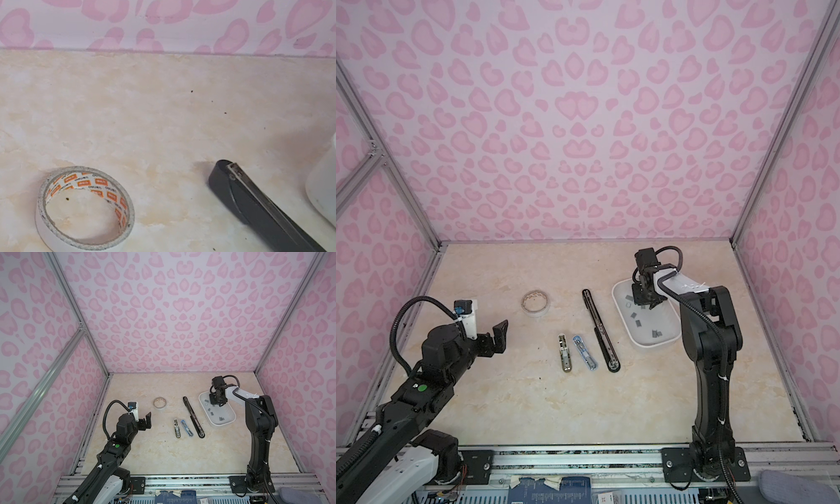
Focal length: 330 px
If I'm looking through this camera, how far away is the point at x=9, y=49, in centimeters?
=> 47.1 centimetres.
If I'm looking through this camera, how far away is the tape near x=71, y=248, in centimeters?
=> 26.2 centimetres.
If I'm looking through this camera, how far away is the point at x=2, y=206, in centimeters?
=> 28.2 centimetres.
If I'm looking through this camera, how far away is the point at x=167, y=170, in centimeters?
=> 40.4 centimetres.
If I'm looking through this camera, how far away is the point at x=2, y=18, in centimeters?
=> 47.9 centimetres.
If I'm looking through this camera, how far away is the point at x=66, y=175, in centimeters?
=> 31.5 centimetres.
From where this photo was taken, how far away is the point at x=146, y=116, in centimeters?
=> 46.4 centimetres.
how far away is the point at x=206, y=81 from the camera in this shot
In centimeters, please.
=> 57.6 centimetres.
